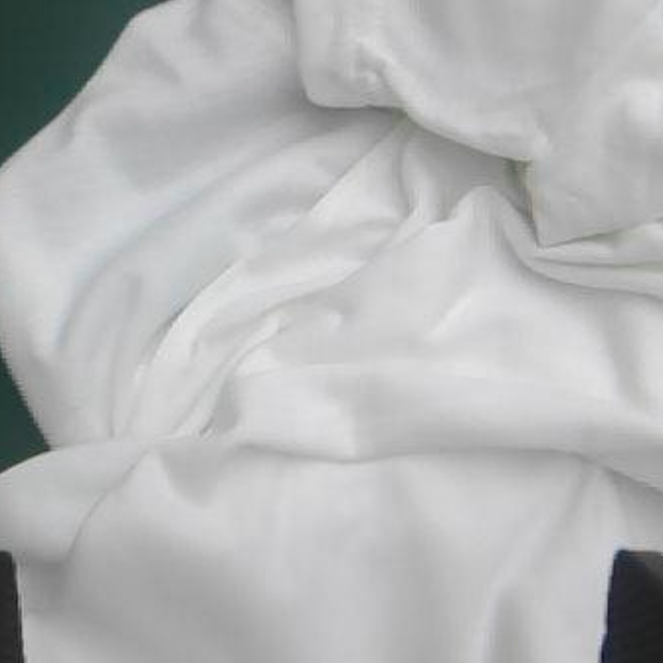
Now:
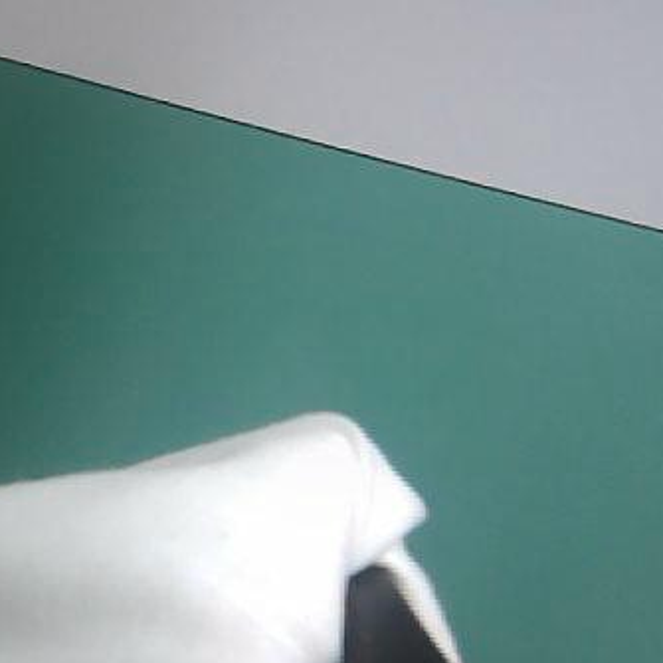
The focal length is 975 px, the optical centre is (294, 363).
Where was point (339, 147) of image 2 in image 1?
out of view
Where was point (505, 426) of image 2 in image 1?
out of view
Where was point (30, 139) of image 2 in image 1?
out of view
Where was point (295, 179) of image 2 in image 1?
out of view
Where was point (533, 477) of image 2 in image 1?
out of view
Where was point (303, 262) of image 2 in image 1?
out of view
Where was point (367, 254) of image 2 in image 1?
out of view
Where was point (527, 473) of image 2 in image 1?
out of view
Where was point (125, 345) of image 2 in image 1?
out of view
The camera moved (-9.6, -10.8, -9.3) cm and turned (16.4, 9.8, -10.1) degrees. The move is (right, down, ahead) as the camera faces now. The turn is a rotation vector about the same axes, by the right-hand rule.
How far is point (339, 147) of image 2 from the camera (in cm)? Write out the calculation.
Same point in image 1: out of view, so can't triangulate
Depth by eye ≈ 49.6 cm
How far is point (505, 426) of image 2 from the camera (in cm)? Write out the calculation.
Same point in image 1: out of view, so can't triangulate
Depth by eye ≈ 43.0 cm
